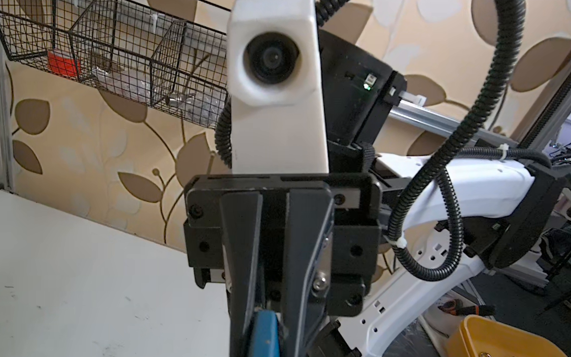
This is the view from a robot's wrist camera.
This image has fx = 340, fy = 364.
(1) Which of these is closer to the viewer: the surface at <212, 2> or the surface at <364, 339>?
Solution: the surface at <364, 339>
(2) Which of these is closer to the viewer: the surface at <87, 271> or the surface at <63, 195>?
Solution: the surface at <87, 271>
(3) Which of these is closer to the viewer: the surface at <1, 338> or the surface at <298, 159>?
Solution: the surface at <298, 159>
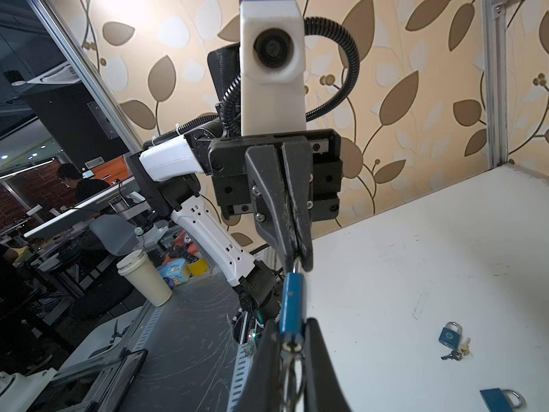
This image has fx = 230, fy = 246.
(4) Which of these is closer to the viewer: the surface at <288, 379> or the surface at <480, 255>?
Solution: the surface at <288, 379>
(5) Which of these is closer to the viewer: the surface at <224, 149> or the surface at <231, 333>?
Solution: the surface at <224, 149>
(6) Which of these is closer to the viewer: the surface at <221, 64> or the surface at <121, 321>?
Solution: the surface at <221, 64>
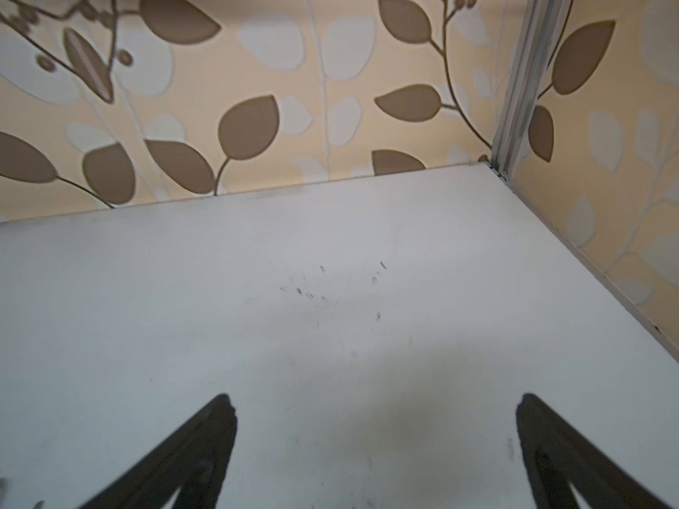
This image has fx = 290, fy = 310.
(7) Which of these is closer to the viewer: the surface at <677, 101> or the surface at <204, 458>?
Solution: the surface at <204, 458>
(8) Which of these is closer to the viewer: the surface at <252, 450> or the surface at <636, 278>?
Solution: the surface at <252, 450>
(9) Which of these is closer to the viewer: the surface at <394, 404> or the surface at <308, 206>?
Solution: the surface at <394, 404>
